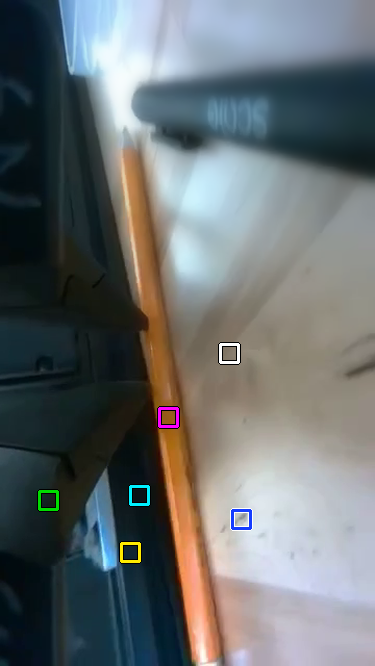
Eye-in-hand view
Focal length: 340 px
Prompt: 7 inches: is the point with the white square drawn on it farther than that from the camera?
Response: No

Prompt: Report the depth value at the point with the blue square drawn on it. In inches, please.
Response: The depth of the point with the blue square drawn on it is 2.9 inches.

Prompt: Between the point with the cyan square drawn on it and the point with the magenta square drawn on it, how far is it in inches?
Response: A straight line from the point with the magenta square drawn on it to the point with the cyan square drawn on it would be 1.4 inches long.

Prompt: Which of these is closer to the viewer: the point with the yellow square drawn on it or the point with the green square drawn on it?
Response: In the depth comparison of the point with the yellow square drawn on it and the point with the green square drawn on it, the closer one is the point with the green square drawn on it.

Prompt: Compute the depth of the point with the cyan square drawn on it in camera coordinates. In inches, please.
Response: Along the camera's viewing axis, the point with the cyan square drawn on it is 4.7 inches out.

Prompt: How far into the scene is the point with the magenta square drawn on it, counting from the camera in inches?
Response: The distance from the camera to the point with the magenta square drawn on it comes out to 4.1 inches.

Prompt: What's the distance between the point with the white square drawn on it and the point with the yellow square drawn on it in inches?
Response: From the point with the white square drawn on it to the point with the yellow square drawn on it it is 3.3 inches.

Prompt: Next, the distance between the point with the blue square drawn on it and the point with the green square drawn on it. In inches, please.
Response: The point with the green square drawn on it lies at a distance from the point with the blue square drawn on it of about 1.7 inches.

